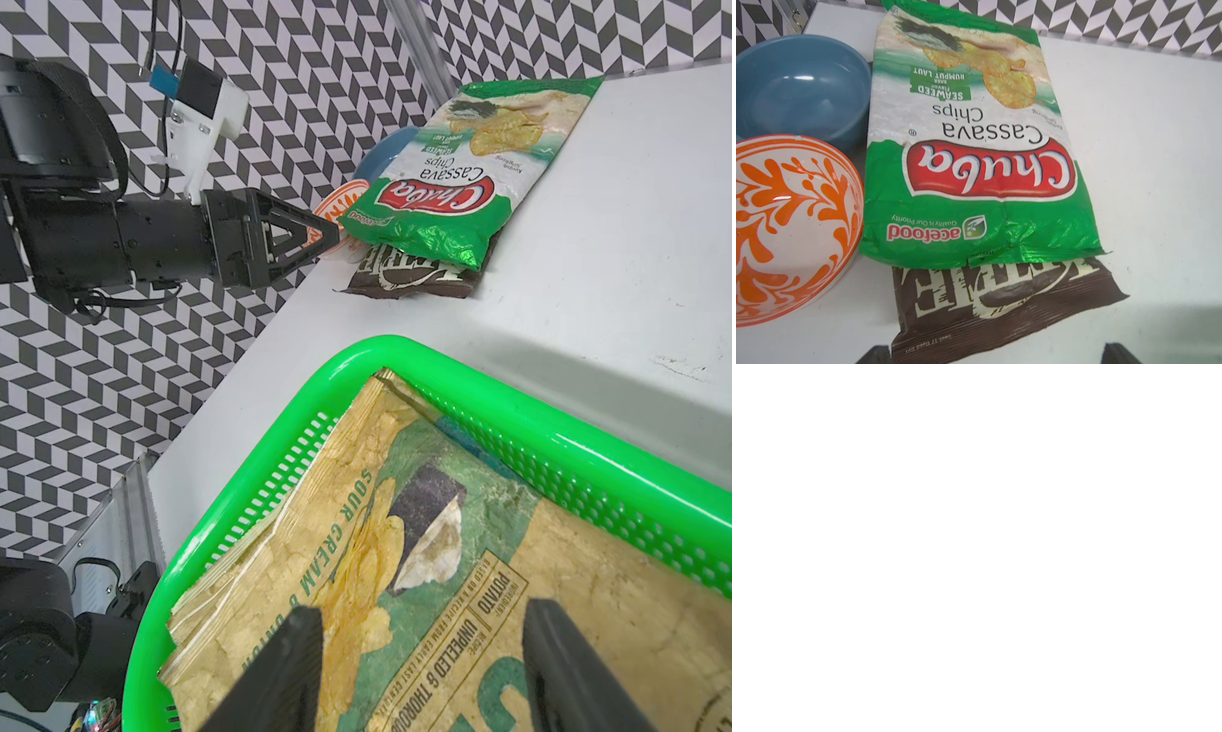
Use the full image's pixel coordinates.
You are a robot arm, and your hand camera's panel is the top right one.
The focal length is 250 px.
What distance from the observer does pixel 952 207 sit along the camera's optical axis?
0.186m

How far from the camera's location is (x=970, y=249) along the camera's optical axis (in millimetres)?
170

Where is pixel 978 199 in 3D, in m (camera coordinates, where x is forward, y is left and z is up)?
(0.193, -0.001, -0.013)

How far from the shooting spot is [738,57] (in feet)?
0.836

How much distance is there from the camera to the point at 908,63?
0.876ft

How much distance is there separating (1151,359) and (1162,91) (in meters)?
0.311

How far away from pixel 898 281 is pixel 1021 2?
0.355 metres

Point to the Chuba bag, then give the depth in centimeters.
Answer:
(973,183), 20.1 centimeters

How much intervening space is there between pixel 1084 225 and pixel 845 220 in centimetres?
19.6

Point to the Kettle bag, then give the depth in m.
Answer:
[993, 305], 0.181 m

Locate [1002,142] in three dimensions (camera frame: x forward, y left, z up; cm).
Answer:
(23.1, -2.2, 3.2)

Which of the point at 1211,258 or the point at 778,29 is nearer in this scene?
the point at 1211,258

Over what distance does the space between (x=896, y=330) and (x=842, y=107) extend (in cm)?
21.1

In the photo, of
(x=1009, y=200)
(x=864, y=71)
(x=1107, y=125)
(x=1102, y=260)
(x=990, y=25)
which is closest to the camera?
(x=1009, y=200)

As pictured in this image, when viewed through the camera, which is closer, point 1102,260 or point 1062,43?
point 1102,260

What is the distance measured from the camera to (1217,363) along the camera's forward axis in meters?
0.198

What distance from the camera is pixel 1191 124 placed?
12.61 inches

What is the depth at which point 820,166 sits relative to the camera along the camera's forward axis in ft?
0.689

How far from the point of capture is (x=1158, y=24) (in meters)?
0.361
